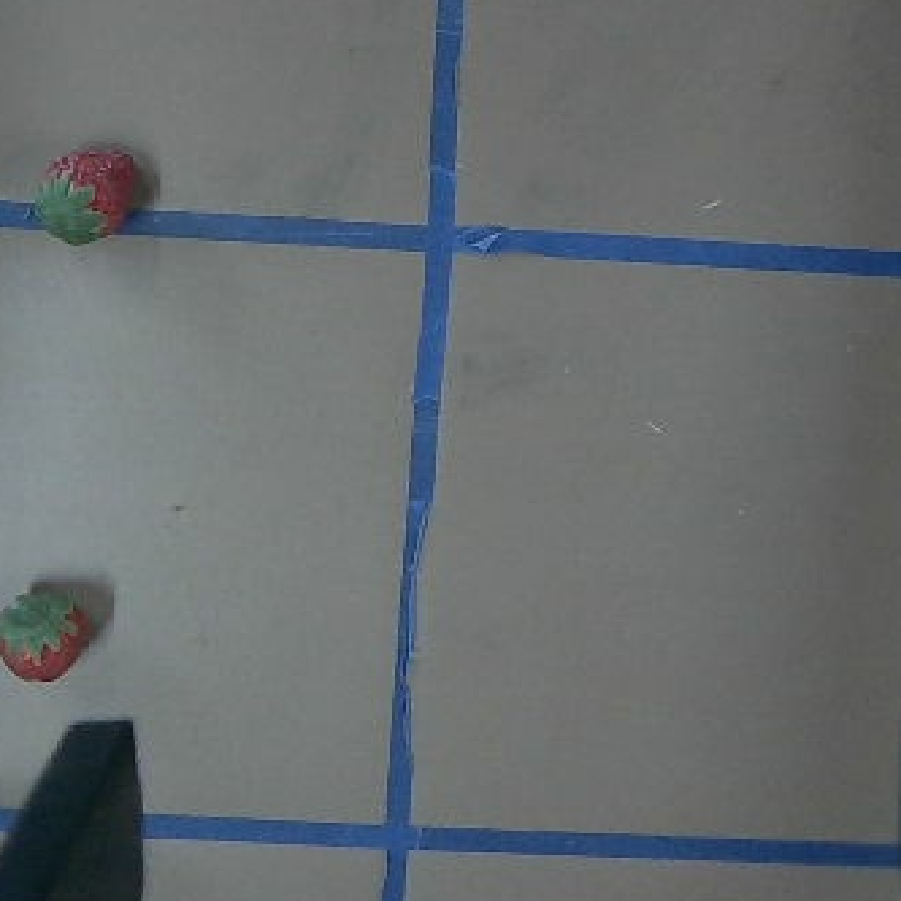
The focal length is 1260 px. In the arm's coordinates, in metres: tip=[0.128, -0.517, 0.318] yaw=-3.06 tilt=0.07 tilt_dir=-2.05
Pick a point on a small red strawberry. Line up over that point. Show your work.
Small red strawberry: pixel (85, 185)
Spot straight below the gripper: (427, 408)
Gap right in the picture ≈ -0.118 m
Gap up in the picture ≈ 0.085 m
Picture right, in the arm's axes = (cos(yaw), sin(yaw)) = (cos(-3.06), sin(-3.06)) = (-0.997, -0.082)
Picture up, in the arm's axes = (-sin(yaw), cos(yaw)) = (0.082, -0.997)
Move = gap right × picture right + gap up × picture up = -0.118 × (-0.997, -0.082) + 0.085 × (0.082, -0.997) = (0.125, -0.075) m
Goal = tip + move = (0.128, -0.517) + (0.125, -0.075) = (0.253, -0.592) m
Length of the move = √(0.125² + (-0.075)²) = 0.146 m
Lined up already (within 0.02 m)? 0.146 ≥ 0.02, so no
